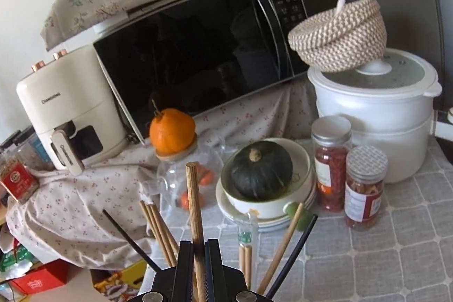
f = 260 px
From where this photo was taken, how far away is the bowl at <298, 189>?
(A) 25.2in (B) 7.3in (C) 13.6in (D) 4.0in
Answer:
(C) 13.6in
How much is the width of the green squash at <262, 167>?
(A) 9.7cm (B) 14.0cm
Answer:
(A) 9.7cm
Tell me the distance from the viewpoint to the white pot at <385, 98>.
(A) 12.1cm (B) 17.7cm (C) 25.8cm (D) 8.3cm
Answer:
(C) 25.8cm
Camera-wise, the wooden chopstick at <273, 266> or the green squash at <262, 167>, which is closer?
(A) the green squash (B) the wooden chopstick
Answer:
(B) the wooden chopstick
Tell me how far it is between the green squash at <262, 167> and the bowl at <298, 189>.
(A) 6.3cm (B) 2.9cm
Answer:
(A) 6.3cm
